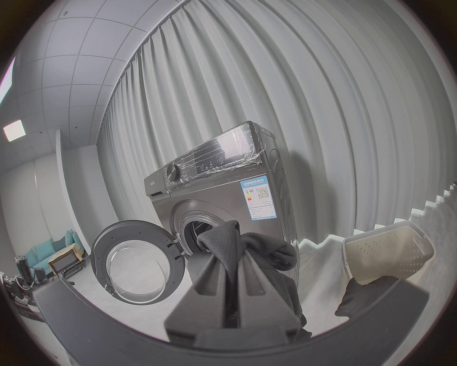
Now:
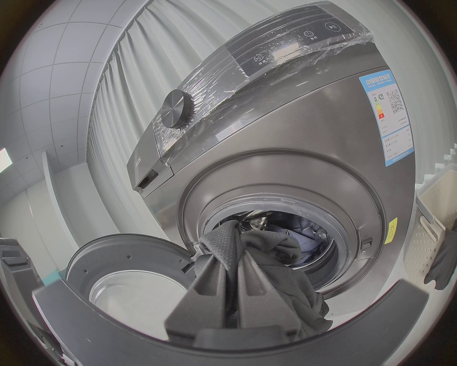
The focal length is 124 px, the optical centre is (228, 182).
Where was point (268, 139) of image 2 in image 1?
[204, 197]
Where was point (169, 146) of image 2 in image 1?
[170, 187]
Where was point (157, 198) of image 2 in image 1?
[160, 204]
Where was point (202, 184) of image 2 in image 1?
[182, 204]
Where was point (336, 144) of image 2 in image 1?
[227, 206]
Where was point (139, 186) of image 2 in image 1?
[151, 195]
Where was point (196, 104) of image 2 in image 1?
[181, 173]
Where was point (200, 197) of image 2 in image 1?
[181, 210]
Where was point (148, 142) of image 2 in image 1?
[159, 177]
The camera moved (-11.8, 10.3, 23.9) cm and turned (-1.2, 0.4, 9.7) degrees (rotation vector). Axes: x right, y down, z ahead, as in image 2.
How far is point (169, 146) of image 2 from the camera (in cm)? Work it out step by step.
Same point in image 1: (170, 187)
Lens distortion: too large to triangulate
Estimated depth ≈ 19.1 cm
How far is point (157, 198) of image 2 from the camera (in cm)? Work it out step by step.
Same point in image 1: (160, 204)
Lens distortion: too large to triangulate
Estimated depth ≈ 29.0 cm
